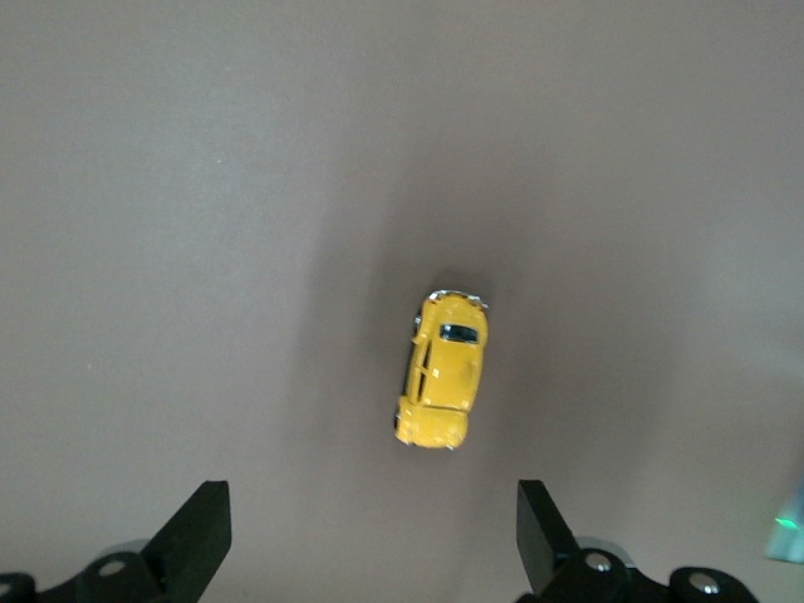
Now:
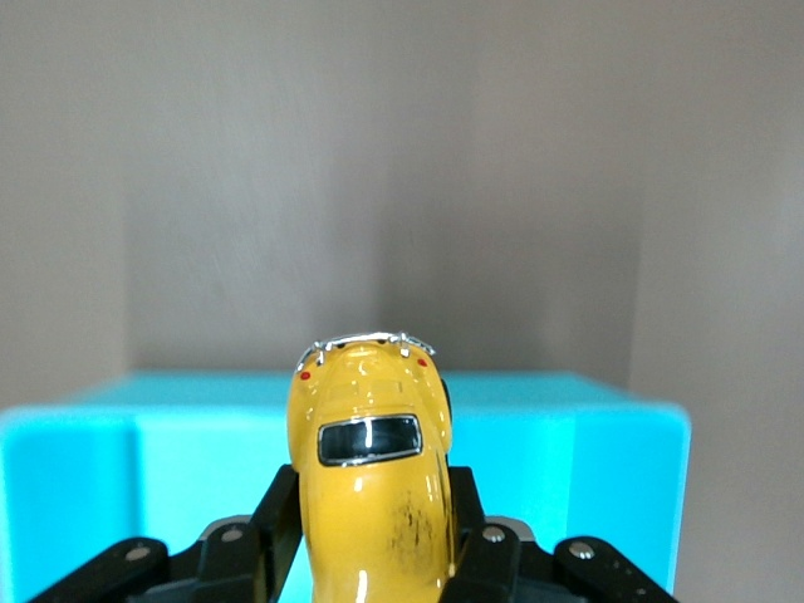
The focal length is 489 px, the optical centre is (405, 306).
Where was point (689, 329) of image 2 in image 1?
out of view
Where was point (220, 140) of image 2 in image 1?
[75, 511]
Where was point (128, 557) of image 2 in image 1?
on the gripper
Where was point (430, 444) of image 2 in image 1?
moved
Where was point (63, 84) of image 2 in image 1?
out of view
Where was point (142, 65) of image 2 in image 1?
[9, 445]
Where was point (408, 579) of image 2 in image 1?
out of view
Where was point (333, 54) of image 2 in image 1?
[197, 453]
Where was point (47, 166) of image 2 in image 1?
out of view
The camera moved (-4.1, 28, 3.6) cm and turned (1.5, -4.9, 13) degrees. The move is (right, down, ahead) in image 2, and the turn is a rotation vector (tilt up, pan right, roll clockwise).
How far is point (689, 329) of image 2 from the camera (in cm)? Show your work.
Same point in image 1: out of view, so can't triangulate
Estimated depth: about 34.3 cm
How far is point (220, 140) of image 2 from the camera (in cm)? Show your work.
Same point in image 1: (75, 511)
Lens distortion: small
With the camera's turn undone = (75, 511) rotated by (-1.5, 4.9, -13) degrees = (181, 578)
Shift in y = 578 - 140 = 438 px
Pixels from centre = 578 - 306 = 272 px
Depth = (focal length * move down - pixels from centre * move ahead) / shift = (489 * 28 - 272 * 3.6) / 438 = (13692 - 979.2) / 438 = 12712.8 / 438 = 29.0 cm
